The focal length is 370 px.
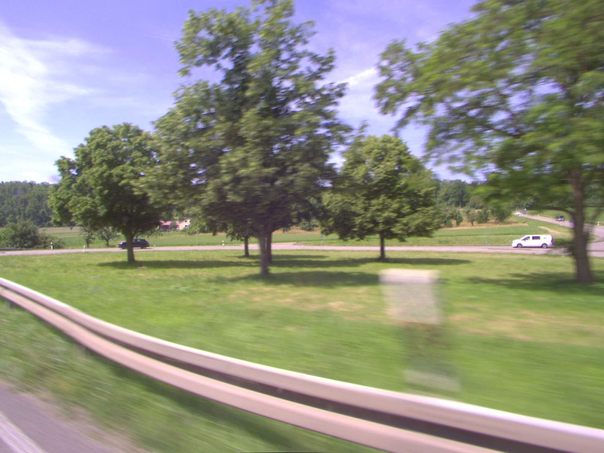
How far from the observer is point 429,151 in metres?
15.4

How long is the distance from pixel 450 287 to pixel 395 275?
250 inches

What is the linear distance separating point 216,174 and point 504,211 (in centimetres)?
1469

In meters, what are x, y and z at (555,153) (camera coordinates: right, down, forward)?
(7.60, -2.09, 11.58)

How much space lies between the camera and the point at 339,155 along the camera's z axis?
15.1 meters

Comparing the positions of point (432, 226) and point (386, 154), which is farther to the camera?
point (386, 154)

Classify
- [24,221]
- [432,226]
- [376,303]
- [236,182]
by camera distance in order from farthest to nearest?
1. [24,221]
2. [432,226]
3. [236,182]
4. [376,303]

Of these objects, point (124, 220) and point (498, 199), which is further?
point (124, 220)

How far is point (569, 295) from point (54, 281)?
17.9 meters

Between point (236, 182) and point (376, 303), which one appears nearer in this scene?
point (376, 303)

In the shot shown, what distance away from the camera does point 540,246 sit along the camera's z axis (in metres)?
57.4

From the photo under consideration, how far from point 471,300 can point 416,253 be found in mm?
43719

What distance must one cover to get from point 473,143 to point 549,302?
5476mm

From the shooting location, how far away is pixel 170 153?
49.0 feet

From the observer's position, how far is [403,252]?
51536 mm

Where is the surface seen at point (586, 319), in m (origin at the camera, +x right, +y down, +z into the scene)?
(6.61, 2.09, 8.95)

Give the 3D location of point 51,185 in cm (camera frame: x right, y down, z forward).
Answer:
(-1916, -297, 2740)

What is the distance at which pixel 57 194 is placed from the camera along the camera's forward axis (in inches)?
1004

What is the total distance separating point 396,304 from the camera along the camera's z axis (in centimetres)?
1087

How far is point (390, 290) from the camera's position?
1342 cm

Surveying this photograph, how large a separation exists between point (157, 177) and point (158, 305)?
9455 mm

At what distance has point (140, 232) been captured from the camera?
2871cm

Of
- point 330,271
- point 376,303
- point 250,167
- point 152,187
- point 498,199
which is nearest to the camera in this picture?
point 376,303
